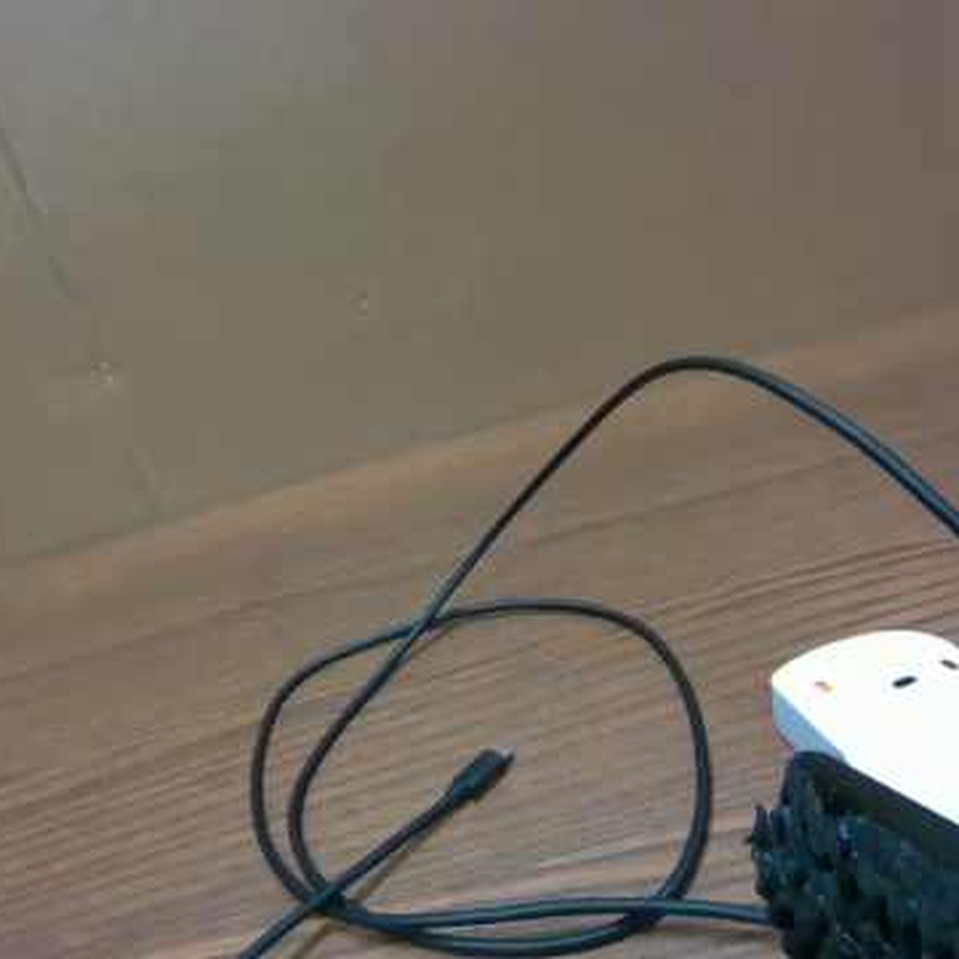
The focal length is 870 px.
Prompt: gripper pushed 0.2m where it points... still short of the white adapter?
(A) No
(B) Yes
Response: (A)

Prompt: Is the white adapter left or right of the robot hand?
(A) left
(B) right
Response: (B)

